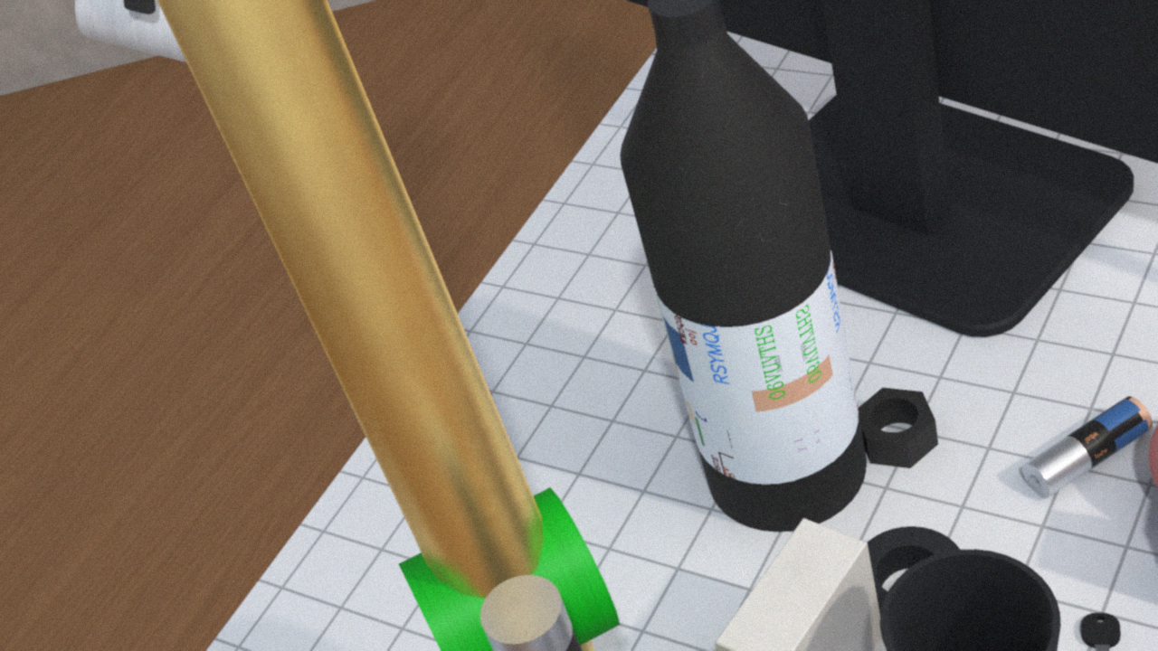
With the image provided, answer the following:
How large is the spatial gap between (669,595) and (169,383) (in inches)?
65.11

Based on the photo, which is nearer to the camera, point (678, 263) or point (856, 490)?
point (678, 263)

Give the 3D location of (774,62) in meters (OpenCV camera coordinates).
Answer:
(0.141, -0.189, 1.188)

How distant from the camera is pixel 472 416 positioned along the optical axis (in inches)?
24.59

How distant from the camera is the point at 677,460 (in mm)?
937

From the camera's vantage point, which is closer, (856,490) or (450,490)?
(450,490)

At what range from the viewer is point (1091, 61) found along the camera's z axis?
863mm

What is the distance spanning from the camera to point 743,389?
80.8cm

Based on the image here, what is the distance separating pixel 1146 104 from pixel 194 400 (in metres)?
1.733

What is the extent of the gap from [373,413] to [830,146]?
0.554m

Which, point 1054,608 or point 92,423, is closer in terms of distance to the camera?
point 1054,608

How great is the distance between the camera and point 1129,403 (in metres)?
0.864

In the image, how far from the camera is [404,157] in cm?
266.2

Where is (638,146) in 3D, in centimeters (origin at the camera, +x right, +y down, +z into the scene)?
(2.7, -8.1, 74.2)

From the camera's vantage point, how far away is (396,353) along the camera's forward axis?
1.957 ft

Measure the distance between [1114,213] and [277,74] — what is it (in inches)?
24.43

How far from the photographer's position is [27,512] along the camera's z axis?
2268 mm
